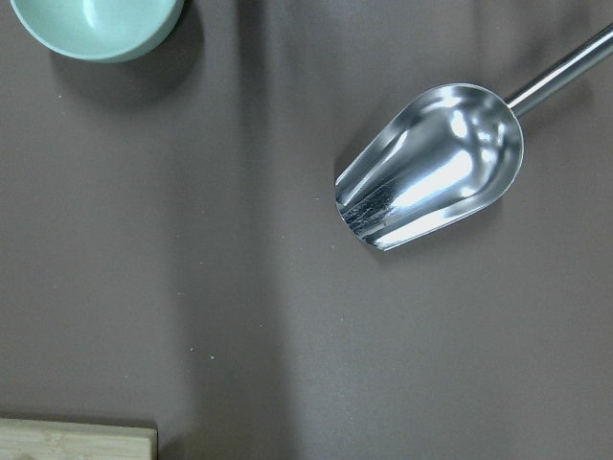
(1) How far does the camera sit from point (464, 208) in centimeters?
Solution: 34.8 cm
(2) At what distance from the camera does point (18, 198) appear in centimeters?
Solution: 39.0 cm
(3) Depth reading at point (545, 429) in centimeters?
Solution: 37.4 cm
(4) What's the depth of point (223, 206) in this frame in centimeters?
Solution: 38.0 cm
